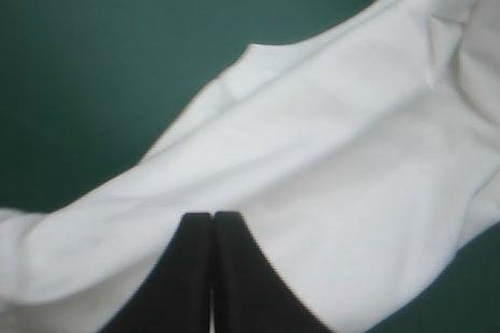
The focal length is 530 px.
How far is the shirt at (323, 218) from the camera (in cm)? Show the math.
Physical span ≈ 14.8 cm
Edges: (223, 72), (388, 314)
Apparent span = √((388 - 223)² + (314 - 72)²) = 293 px
Depth = focal length · physical span / apparent span = 530 · 14.8 / 293 = 26.8 cm
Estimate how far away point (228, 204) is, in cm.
25.2
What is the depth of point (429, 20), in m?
0.276
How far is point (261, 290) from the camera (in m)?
0.083
